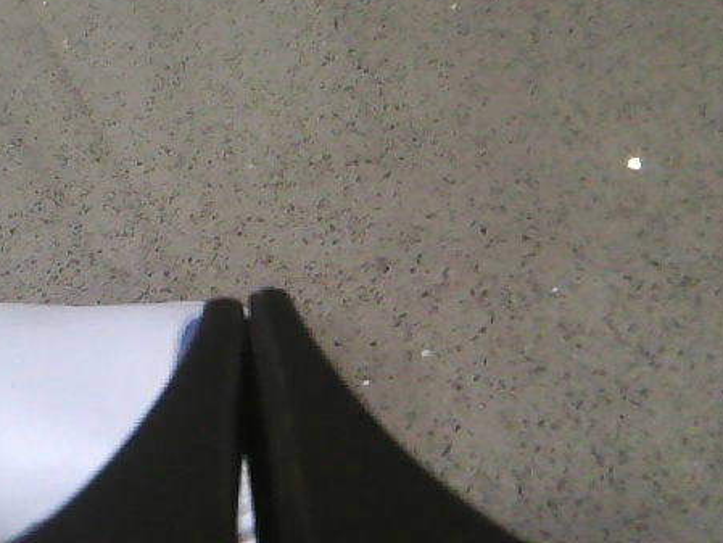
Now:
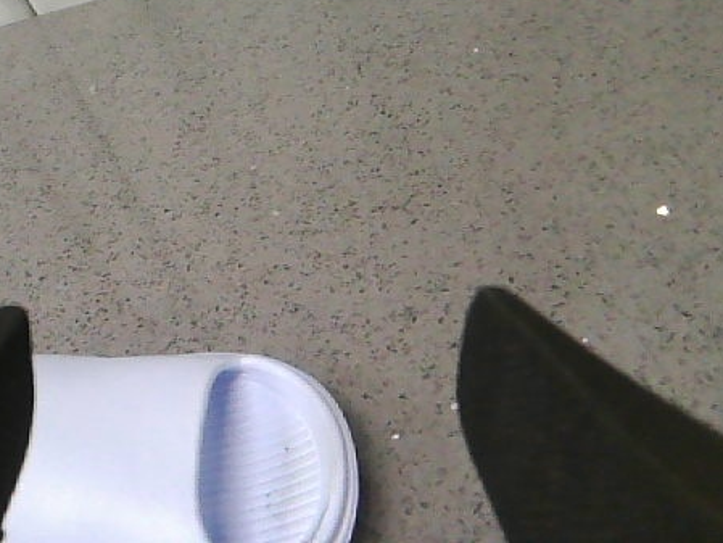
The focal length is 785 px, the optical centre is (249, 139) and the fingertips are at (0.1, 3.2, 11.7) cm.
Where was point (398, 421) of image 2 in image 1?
[369, 367]
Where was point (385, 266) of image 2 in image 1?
[359, 218]
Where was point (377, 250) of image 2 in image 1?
[351, 202]
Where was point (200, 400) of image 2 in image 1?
[171, 347]
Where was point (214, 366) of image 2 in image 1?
[186, 314]
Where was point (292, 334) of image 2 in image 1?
[264, 284]
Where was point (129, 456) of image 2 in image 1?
[99, 401]
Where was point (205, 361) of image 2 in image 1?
[177, 310]
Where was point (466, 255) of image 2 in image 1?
[439, 207]
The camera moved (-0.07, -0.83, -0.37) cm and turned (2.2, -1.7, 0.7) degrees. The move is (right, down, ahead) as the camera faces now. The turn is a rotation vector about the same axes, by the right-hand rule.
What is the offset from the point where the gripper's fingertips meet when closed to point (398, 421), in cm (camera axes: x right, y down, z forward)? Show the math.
Same point in image 1: (369, 367)
Lens distortion: small, but there's too little parallax to triangulate reliably
Estimated depth ~ 29.1 cm
Right of the camera = (x - centre x) * depth / focal length = (398 - 249) * 29.1 / 785 = 5.5 cm
Down from the camera = (y - centre y) * depth / focal length = (421 - 139) * 29.1 / 785 = 10.5 cm
Offset = (right, down, depth) - fingertips = (5.5, 10.5, 29.1) - (0.1, 3.2, 11.7) = (5.4, 7.3, 17.4) cm
Between the fingers? no
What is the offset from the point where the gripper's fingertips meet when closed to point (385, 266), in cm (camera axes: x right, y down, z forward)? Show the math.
Same point in image 1: (359, 218)
Lens distortion: small
Without the rotation = (359, 218) rotated by (-2.2, 1.7, -0.7) degrees = (385, 248)
Shift in y = 248 - 266 = -18 px
Pixels from centre = 248 - 139 = 109 px
Depth = (focal length * move down - pixels from centre * move ahead) / shift = (785 * (-0.83) - 109 * (-0.37)) / (-18) = (-651.55 - (-40.33)) / (-18) = -611.22 / (-18) = 34.0 cm
Right of the camera = (x - centre x) * depth / focal length = (385 - 249) * 34.0 / 785 = 5.9 cm
Down from the camera = (y - centre y) * depth / focal length = (266 - 139) * 34.0 / 785 = 5.5 cm
Offset = (right, down, depth) - fingertips = (5.9, 5.5, 34.0) - (0.1, 3.2, 11.7) = (5.8, 2.3, 22.3) cm
Between the fingers? no
